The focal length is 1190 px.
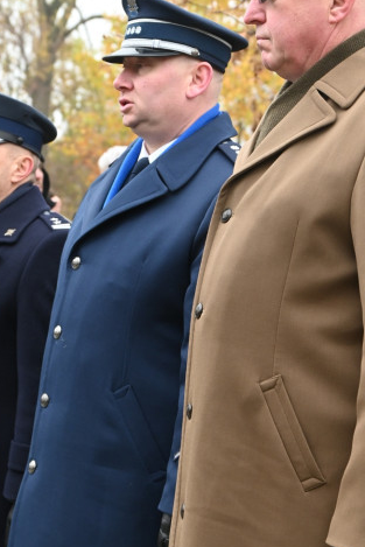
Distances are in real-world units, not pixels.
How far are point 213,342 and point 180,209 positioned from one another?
0.77 m

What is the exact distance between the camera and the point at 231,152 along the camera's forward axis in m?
3.34

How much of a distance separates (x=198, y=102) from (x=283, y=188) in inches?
38.9

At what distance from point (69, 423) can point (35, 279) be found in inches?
32.9

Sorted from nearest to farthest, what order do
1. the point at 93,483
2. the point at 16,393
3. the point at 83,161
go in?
the point at 93,483 < the point at 16,393 < the point at 83,161

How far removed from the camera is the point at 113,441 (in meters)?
3.09

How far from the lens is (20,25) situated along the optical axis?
2396 centimetres

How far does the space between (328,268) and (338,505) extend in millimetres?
470

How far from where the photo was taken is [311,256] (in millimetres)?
2397

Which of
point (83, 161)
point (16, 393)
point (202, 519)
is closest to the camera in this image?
point (202, 519)

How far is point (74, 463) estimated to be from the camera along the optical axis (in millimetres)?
3107

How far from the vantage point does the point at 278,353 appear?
240 centimetres

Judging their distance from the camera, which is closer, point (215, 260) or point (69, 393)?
point (215, 260)

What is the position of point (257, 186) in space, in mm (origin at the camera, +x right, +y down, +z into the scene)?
(159, -186, 2547)

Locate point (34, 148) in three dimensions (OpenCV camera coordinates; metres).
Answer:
(-0.53, -0.44, 4.25)

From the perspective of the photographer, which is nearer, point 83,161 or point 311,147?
point 311,147

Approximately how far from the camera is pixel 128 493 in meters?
3.07

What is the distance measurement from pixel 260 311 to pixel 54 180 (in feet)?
74.0

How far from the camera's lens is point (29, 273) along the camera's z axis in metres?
3.86

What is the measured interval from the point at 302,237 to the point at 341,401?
1.11 ft

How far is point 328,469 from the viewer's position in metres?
2.35

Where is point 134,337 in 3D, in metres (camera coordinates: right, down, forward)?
(-0.12, 0.17, 3.10)

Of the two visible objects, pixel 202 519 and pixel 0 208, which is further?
pixel 0 208
